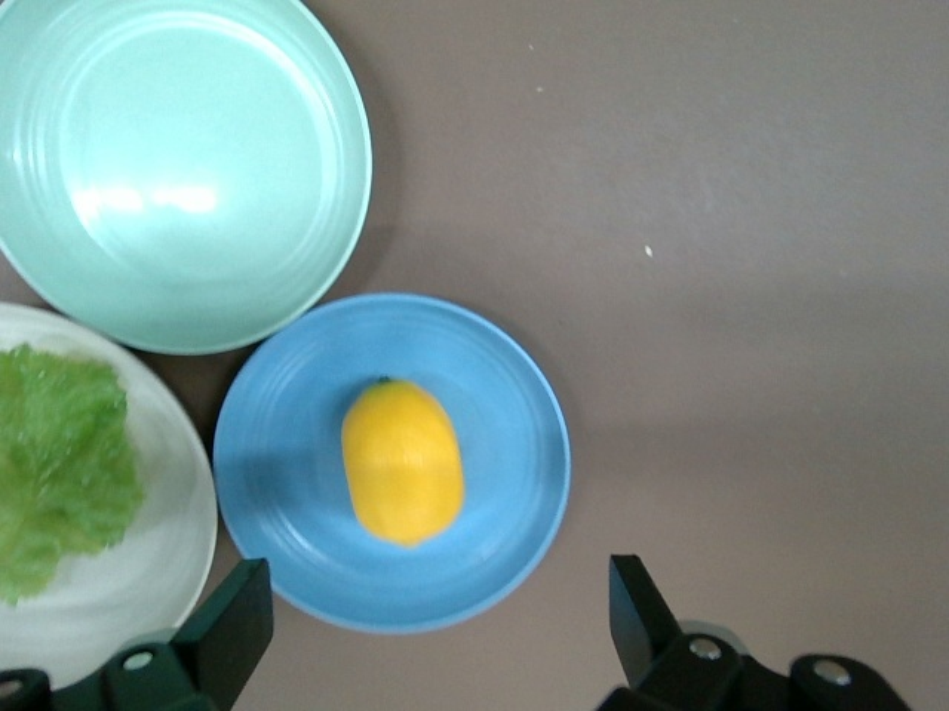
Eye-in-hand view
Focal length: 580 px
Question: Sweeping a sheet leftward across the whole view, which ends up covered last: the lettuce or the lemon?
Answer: the lettuce

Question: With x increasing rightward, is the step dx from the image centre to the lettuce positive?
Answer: no

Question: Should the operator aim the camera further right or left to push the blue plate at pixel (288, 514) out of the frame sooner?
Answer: right

